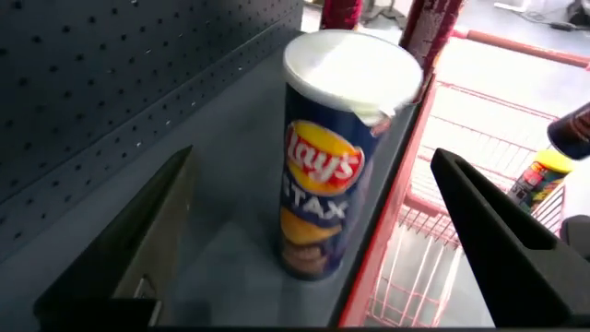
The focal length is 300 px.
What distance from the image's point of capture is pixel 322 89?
0.468ft

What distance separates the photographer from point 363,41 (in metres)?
0.17

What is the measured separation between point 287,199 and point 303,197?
2.1 cm

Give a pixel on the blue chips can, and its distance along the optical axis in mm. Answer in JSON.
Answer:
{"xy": [333, 158], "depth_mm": 168}

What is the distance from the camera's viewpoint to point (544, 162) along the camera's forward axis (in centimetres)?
50.9

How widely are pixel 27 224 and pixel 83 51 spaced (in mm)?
170

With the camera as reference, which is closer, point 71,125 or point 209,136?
point 71,125

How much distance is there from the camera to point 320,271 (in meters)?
0.27

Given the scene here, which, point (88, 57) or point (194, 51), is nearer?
point (88, 57)

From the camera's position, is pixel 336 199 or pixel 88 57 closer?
pixel 336 199

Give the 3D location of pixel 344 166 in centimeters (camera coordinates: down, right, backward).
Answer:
(-0.3, 2.9, -17.2)

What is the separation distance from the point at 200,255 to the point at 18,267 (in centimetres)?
16.2

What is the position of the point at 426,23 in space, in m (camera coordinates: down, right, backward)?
(-0.198, 0.177, -0.403)

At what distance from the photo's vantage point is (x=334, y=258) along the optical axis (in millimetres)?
260

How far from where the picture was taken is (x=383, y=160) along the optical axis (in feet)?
1.31

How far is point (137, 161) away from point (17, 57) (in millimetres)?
156

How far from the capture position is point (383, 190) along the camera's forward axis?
0.36 metres

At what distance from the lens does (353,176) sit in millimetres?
182
